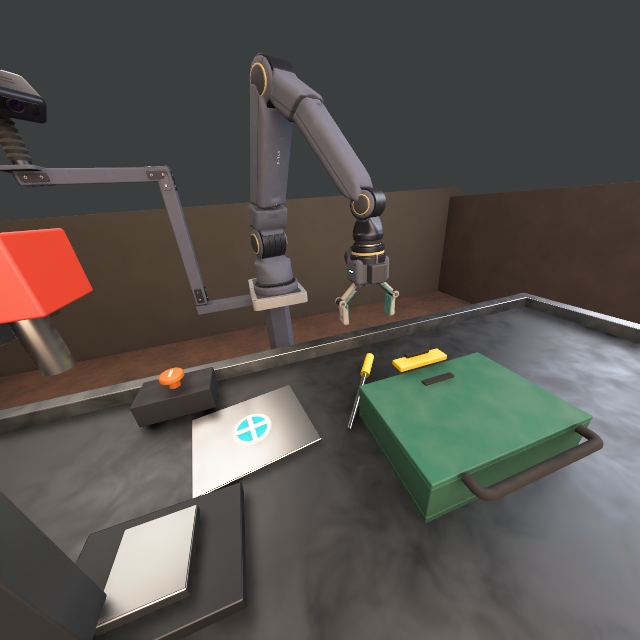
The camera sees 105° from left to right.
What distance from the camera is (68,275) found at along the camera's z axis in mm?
178

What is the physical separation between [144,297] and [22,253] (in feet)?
8.925

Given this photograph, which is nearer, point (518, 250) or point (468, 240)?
point (518, 250)

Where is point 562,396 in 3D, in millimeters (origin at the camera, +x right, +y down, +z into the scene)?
(456, 144, 458)

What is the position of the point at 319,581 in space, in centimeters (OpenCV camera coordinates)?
(-0.1, 27.6, 25.7)

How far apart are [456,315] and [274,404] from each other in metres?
0.596

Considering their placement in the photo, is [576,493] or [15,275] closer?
[15,275]

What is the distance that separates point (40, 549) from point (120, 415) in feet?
1.244

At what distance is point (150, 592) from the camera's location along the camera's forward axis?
0.234 meters

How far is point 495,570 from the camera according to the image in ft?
0.835

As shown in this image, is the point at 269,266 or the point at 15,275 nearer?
the point at 15,275

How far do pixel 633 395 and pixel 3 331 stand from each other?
2.855 ft

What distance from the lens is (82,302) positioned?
7.361 feet

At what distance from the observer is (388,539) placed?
28.5cm

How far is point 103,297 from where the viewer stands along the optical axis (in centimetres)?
227.8

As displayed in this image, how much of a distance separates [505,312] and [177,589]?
3.189 feet

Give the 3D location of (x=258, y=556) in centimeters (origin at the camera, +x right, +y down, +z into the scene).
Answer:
(-7.1, 27.1, 28.0)

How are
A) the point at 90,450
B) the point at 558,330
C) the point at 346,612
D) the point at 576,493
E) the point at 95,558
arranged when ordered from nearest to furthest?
the point at 346,612, the point at 95,558, the point at 576,493, the point at 90,450, the point at 558,330

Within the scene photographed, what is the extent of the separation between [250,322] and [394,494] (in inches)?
104.16

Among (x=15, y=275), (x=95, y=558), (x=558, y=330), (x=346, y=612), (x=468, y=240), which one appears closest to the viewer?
(x=15, y=275)

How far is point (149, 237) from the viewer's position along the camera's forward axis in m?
2.211

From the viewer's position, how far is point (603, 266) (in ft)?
5.949

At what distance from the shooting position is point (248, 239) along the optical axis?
97.15 inches
